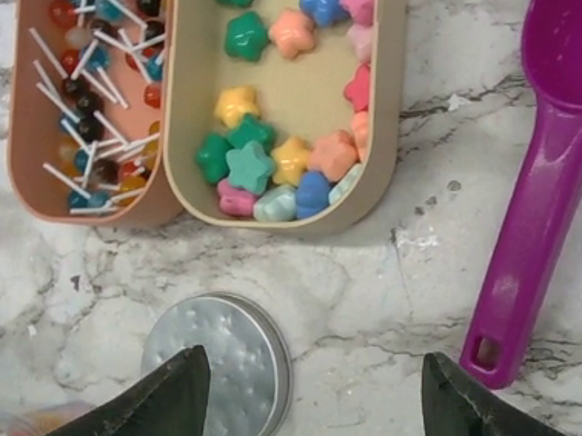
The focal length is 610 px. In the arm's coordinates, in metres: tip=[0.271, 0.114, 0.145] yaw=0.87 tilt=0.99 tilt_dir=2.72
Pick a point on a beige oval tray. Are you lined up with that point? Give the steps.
Beige oval tray: at (302, 99)
Going straight down, the gripper lands at: (439, 347)
Error right in the image ≈ -0.061 m
Error up in the image ≈ 0.120 m
Image right, in the arm's axes = (cos(yaw), sin(yaw)) = (cos(0.87), sin(0.87)) = (0.645, 0.764)
Image up, in the arm's axes = (-sin(yaw), cos(yaw)) = (-0.764, 0.645)
Move = error right × image right + error up × image up = -0.061 × (0.645, 0.764) + 0.120 × (-0.764, 0.645) = (-0.131, 0.031) m
Goal = tip + move = (0.271, 0.114) + (-0.131, 0.031) = (0.140, 0.145) m
Distance to move = √((-0.131)² + 0.031²) = 0.135 m
Lined up (within 0.02 m)? 0.135 ≥ 0.02, so no
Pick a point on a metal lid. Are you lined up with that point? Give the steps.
Metal lid: at (244, 344)
Going straight down, the gripper lands at: (439, 347)
Error right in the image ≈ -0.093 m
Error up in the image ≈ 0.002 m
Image right, in the arm's axes = (cos(yaw), sin(yaw)) = (cos(0.87), sin(0.87)) = (0.645, 0.764)
Image up, in the arm's axes = (-sin(yaw), cos(yaw)) = (-0.764, 0.645)
Move = error right × image right + error up × image up = -0.093 × (0.645, 0.764) + 0.002 × (-0.764, 0.645) = (-0.062, -0.070) m
Goal = tip + move = (0.271, 0.114) + (-0.062, -0.070) = (0.209, 0.044) m
Distance to move = √((-0.062)² + (-0.070)²) = 0.094 m
Lined up (within 0.02 m)? 0.094 ≥ 0.02, so no
